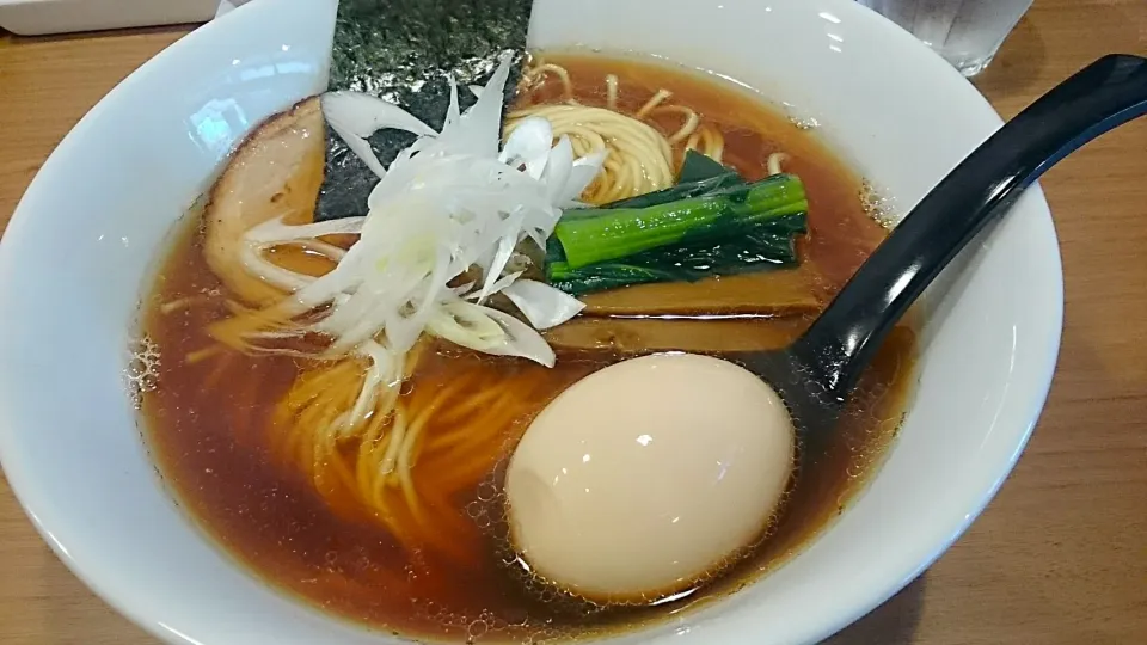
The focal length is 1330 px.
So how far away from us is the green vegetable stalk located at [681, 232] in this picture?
27.0 centimetres
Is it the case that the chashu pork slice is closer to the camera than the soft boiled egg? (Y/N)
N
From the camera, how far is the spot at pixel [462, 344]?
26.8 centimetres
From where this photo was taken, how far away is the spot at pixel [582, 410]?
24.2 centimetres
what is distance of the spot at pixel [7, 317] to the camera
23.5 centimetres
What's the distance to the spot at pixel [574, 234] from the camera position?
26.9 centimetres
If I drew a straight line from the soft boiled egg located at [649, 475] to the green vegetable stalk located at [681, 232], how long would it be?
6.1 centimetres
